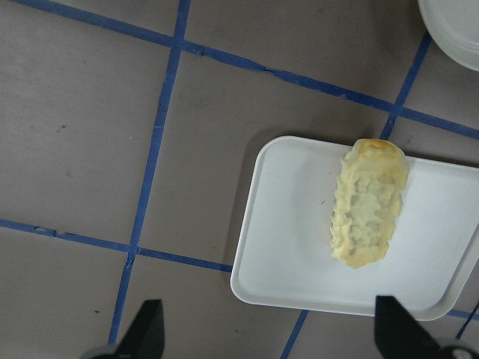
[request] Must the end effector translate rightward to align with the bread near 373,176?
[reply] yep
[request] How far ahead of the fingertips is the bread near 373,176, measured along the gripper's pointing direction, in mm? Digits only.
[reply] 186
